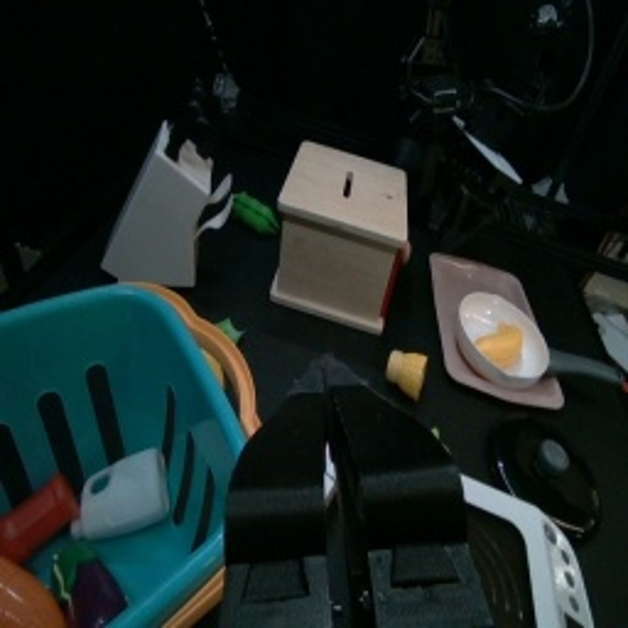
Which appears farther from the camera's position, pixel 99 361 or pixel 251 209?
pixel 251 209

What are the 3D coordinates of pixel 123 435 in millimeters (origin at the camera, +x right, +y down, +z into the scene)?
(-139, 65, 278)

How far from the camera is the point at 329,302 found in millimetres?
455

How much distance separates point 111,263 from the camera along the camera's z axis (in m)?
0.424

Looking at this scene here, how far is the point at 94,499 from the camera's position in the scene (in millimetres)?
258

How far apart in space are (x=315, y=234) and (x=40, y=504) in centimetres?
29.1

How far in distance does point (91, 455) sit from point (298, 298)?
9.86 inches

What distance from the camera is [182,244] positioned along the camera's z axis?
416 mm

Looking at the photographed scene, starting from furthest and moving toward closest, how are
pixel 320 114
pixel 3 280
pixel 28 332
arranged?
pixel 320 114, pixel 3 280, pixel 28 332

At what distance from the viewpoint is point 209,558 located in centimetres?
15.9

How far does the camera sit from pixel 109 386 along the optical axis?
0.265 meters

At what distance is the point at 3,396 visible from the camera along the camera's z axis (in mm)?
226

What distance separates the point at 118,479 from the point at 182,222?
0.700ft

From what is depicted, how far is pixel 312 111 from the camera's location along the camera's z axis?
835 mm

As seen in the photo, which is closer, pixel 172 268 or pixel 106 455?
pixel 106 455

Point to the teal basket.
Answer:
[74,369]

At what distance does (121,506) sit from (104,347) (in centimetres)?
8.1

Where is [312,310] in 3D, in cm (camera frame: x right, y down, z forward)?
(-0.3, -0.6, 45.6)
